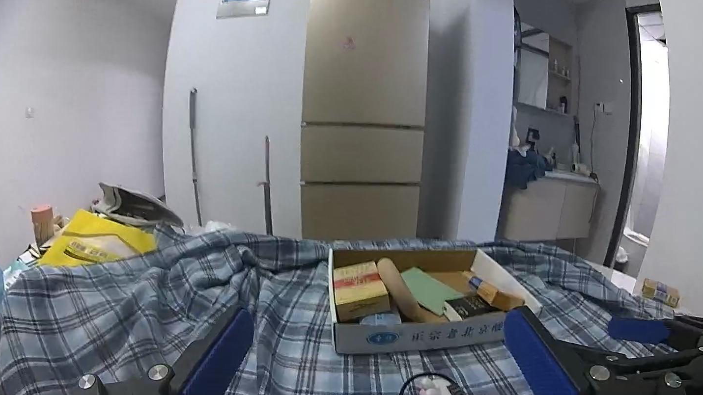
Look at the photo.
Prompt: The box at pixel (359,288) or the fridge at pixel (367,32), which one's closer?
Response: Looks like the box.

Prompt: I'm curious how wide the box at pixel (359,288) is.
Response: Just about 2.1 inches.

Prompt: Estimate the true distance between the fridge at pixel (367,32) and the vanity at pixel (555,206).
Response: Somewhere around 55.0 inches.

